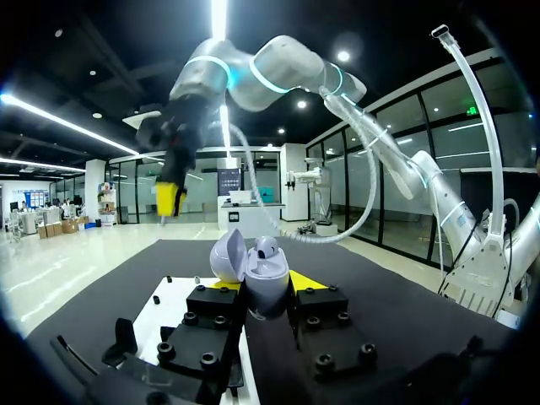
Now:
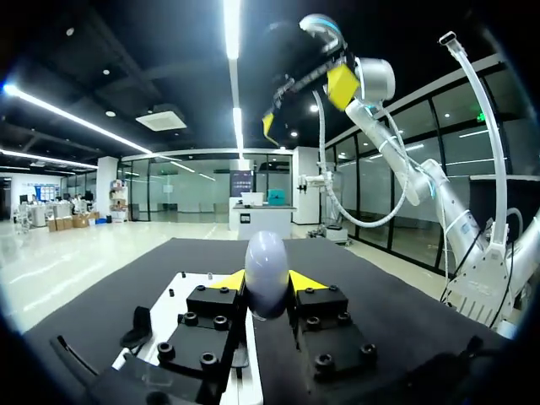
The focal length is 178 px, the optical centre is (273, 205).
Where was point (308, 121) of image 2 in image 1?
[295, 118]
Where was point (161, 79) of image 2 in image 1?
[147, 79]
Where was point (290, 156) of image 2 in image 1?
[278, 153]
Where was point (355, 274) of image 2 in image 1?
[350, 270]
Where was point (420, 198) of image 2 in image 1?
[413, 192]
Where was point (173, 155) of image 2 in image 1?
[160, 156]
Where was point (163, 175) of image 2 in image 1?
[151, 176]
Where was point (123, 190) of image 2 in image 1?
[111, 193]
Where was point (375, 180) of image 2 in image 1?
[363, 174]
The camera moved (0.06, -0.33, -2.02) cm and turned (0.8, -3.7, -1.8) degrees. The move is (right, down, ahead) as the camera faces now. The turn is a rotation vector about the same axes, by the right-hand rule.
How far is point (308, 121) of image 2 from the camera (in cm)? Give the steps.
In image 1: (295, 118)
Lens distortion: too large to triangulate
Estimated depth: about 359.7 cm
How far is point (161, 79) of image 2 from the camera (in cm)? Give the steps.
In image 1: (147, 79)
Lens distortion: too large to triangulate
Estimated depth: about 201.3 cm
